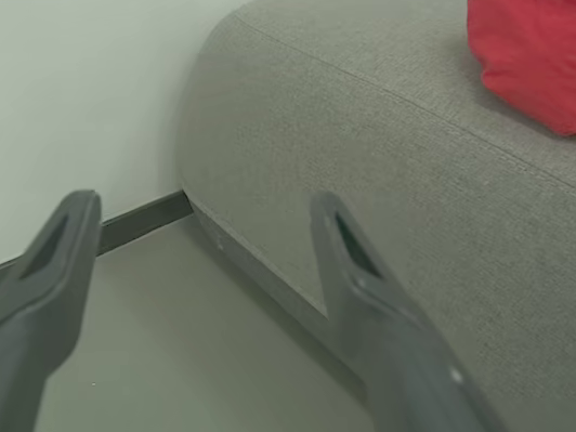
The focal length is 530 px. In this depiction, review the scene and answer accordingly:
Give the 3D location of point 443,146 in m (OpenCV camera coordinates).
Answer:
(0.111, -0.051, 0.403)

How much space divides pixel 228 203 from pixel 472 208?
25.6 cm

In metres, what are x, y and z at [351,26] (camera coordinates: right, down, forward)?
(0.057, -0.172, 0.486)

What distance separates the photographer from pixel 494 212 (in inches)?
15.16

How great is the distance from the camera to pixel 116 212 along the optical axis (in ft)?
2.208

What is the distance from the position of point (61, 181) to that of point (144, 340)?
0.208 m

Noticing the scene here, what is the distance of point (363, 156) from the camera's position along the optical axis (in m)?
0.434

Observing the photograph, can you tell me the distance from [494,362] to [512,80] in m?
0.201

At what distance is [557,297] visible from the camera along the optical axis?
1.217ft

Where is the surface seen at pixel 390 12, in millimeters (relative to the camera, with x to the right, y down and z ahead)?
(95, -191, 506)

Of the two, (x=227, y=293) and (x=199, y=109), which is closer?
(x=199, y=109)

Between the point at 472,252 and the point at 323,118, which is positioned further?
the point at 323,118

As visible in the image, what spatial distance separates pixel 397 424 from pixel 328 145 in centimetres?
37.6

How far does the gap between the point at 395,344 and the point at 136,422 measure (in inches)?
19.52

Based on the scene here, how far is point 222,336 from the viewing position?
62.4 cm

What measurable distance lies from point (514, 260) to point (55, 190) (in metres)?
0.465

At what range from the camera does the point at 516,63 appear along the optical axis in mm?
381

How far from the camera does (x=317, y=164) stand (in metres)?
0.465

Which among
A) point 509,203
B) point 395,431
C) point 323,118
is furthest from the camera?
point 323,118

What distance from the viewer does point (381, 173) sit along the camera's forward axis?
0.428 m

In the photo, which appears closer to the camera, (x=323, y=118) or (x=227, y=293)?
(x=323, y=118)

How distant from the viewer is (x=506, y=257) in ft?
1.263

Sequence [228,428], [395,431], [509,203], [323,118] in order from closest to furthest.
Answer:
[395,431] < [509,203] < [323,118] < [228,428]
